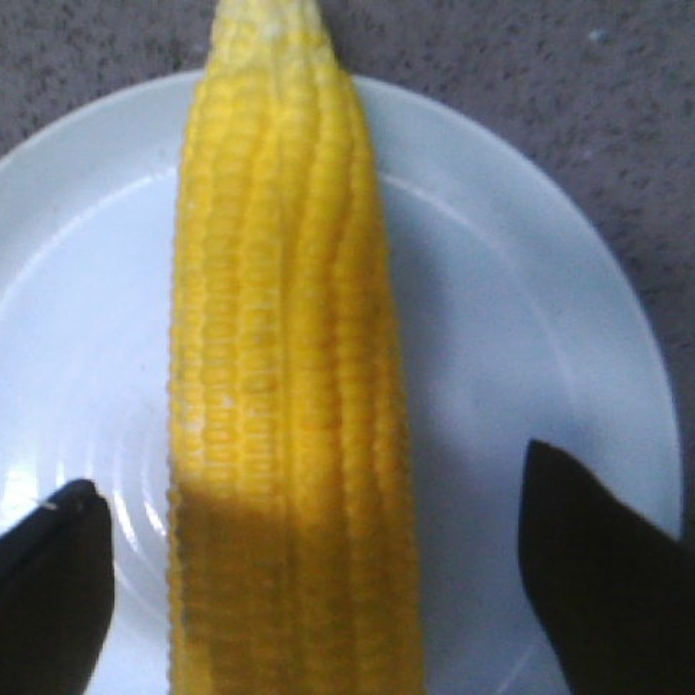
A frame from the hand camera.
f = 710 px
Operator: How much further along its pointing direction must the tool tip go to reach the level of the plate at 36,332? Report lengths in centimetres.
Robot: Along where the gripper points, the separation between its tips and the plate at 36,332 is 6.8 centimetres.
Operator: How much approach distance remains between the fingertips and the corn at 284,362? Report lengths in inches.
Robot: The remaining forward travel before the fingers are even with the corn at 284,362 is 0.7 inches.
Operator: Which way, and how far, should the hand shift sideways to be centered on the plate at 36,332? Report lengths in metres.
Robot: The arm's lateral step to align the jaws with the plate at 36,332 is 0.070 metres left.
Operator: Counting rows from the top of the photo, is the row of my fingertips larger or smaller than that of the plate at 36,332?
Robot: The row number is larger for the fingertips.
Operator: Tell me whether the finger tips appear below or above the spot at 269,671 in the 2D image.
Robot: In the 2D image, the finger tips are above the spot at 269,671.
